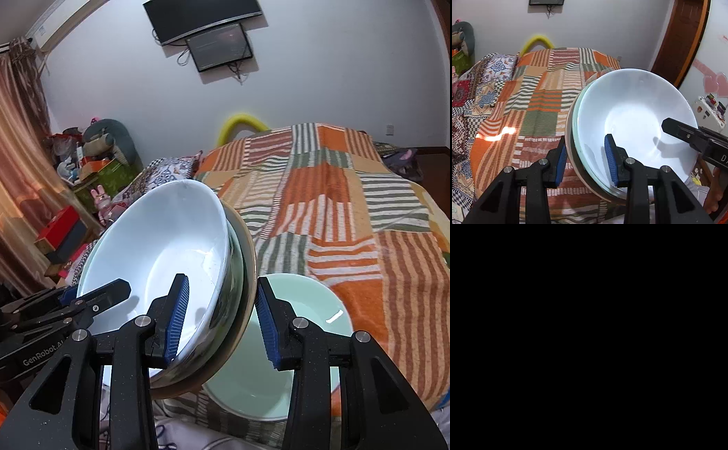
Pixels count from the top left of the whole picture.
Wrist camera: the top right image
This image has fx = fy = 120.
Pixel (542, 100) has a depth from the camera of 40.4 cm.
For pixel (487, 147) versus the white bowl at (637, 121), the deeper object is pixel (487, 147).
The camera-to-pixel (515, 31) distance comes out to 99.9 cm.
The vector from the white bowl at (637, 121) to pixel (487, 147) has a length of 39.2 cm.
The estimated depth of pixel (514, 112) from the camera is 34.6 cm.
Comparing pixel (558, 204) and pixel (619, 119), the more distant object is pixel (558, 204).
